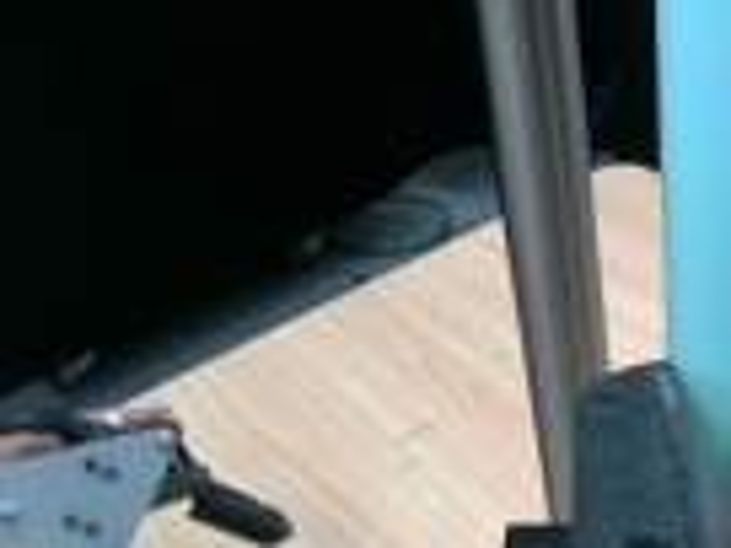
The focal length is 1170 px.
Prompt: depth from camera for the spot at (x=298, y=303)
Response: 1.882 m or so.

Prompt: How far is the pole at pixel (x=534, y=120) from where the picture was taken?
Response: 0.224 m.

Prompt: What depth does the camera see the spot at (x=99, y=163) at?
Response: It's 1.703 m away.

Prompt: How far off is the spot at (x=475, y=335) from whoever took this picture?
Response: Looks like 0.694 m.

Prompt: What distance is the spot at (x=454, y=341) from the camera at?
Response: 0.691 m.

Prompt: Find the depth of the spot at (x=405, y=126).
Response: Maybe 1.974 m.

Prompt: Camera-to-spot at (x=604, y=201) range?
Response: 0.798 m.

Prompt: Estimate depth: the spot at (x=266, y=432).
Response: 0.657 m.

